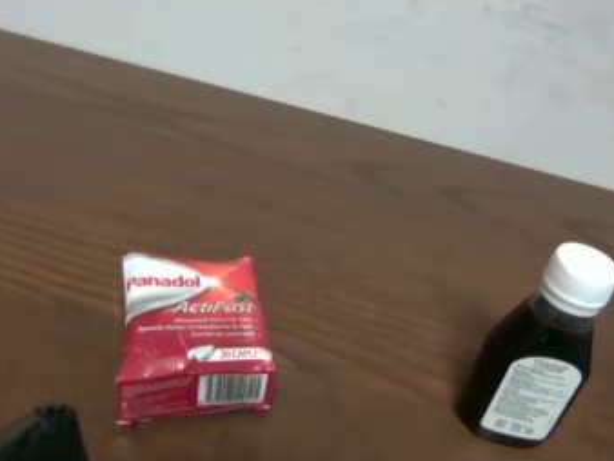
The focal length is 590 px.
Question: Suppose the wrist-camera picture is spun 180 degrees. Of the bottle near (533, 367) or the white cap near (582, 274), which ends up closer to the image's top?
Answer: the bottle

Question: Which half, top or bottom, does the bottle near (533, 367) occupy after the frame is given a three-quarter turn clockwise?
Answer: top

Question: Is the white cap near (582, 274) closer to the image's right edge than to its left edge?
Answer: yes

